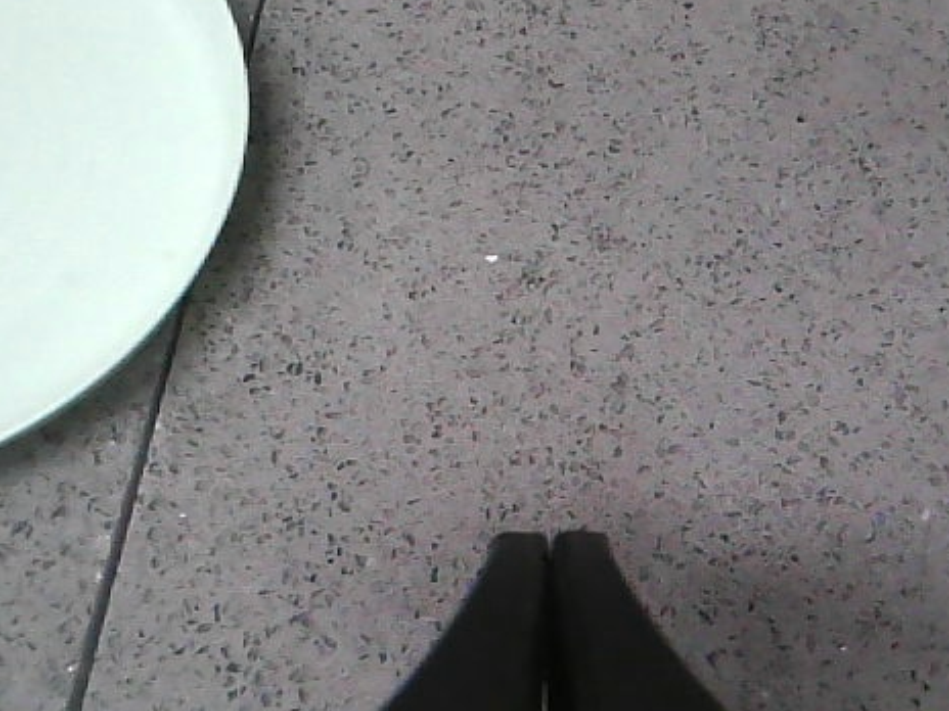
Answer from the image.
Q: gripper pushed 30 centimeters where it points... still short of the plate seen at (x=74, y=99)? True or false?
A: false
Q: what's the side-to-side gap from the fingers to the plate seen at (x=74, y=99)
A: 11.8 centimeters to the left
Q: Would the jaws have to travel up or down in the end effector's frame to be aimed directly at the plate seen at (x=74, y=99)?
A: up
